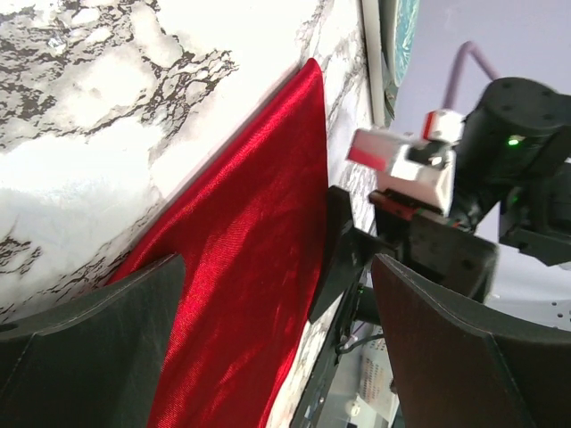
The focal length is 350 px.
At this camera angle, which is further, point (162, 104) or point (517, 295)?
point (517, 295)

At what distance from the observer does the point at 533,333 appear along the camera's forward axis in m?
0.067

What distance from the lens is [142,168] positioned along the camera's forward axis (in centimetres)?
12.8

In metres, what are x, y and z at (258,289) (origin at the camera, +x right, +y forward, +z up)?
(-0.020, 0.238, -0.048)

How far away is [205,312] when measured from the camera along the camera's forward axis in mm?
180

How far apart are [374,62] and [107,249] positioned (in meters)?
0.390

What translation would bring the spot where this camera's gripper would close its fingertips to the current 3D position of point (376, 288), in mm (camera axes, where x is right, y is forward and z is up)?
(42, -10, -9)

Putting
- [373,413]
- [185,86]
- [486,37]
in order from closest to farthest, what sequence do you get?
[185,86], [486,37], [373,413]

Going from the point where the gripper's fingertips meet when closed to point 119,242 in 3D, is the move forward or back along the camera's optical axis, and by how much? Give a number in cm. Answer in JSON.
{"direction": "back", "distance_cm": 2.5}

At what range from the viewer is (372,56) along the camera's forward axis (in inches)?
16.05

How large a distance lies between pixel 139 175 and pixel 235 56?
0.081 metres

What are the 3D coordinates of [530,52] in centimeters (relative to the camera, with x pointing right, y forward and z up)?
(41.3, 58.9, 28.3)

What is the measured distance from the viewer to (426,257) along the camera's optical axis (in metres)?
0.266

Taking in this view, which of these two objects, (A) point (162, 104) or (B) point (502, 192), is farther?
(B) point (502, 192)

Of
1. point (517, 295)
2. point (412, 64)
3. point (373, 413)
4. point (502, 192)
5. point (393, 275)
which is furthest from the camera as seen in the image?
point (373, 413)

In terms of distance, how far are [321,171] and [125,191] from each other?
0.659 feet

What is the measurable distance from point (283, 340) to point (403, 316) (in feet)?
0.695

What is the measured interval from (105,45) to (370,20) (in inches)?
13.12

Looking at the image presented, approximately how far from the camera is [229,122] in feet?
0.576

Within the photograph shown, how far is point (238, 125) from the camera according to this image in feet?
0.601

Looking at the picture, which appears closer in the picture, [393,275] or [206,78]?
[393,275]

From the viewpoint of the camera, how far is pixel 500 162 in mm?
259

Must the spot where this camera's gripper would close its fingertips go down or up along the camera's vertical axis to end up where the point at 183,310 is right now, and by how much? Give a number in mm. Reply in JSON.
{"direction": "down", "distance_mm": 24}

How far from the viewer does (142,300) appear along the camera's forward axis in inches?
4.35

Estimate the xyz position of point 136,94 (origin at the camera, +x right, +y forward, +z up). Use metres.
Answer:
(-0.052, 0.120, 0.043)

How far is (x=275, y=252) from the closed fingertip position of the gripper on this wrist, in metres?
0.105

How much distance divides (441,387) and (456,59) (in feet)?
2.231
